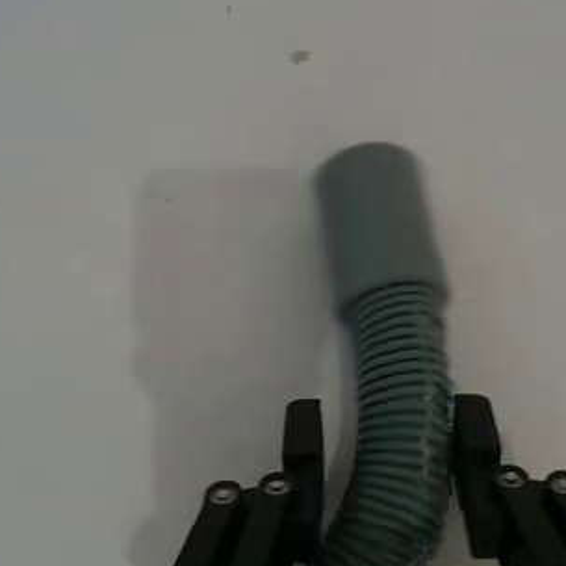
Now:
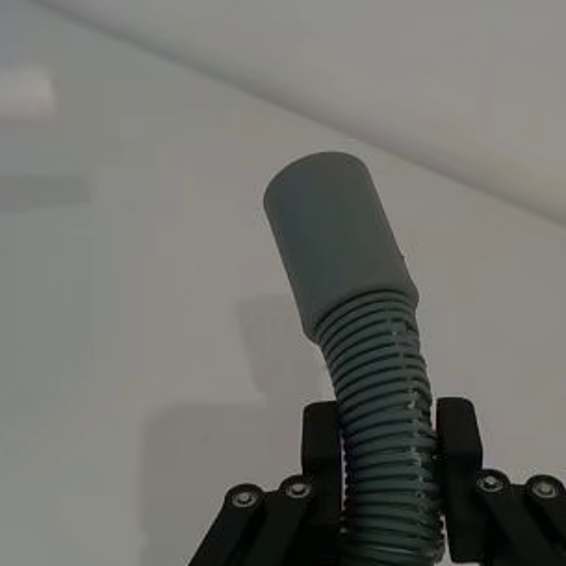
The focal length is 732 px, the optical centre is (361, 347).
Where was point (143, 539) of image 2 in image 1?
[85, 330]
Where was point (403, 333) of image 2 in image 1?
moved
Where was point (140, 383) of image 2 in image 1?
[37, 119]
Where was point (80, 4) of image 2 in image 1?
out of view
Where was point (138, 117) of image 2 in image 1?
out of view
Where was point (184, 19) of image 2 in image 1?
out of view
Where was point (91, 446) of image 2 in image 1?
out of view
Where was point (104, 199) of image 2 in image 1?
out of view
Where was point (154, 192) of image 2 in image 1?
out of view
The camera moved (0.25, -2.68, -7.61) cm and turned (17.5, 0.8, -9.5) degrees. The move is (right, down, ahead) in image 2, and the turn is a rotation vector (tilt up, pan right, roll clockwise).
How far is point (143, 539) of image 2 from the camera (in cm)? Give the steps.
Match in image 1: (85, 330)
Lens distortion: small
Without the rotation = (85, 330) rotated by (-17.5, -0.8, 9.5) degrees = (52, 510)
Parallax in x = 52 - 143 = -91 px
Pixels from centre = 52 - 361 = -309 px
Depth = (focal length × move right - pixels from centre × move ahead) / parallax = (732 × 0.25 - (-309) × (-7.61)) / (-91) = (183 - 2351.49) / (-91) = -2168.49 / (-91) = 23.8 cm
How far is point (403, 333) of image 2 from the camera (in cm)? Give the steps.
Match in image 1: it moved, so can't triangulate
Estimated depth ≈ 16.7 cm
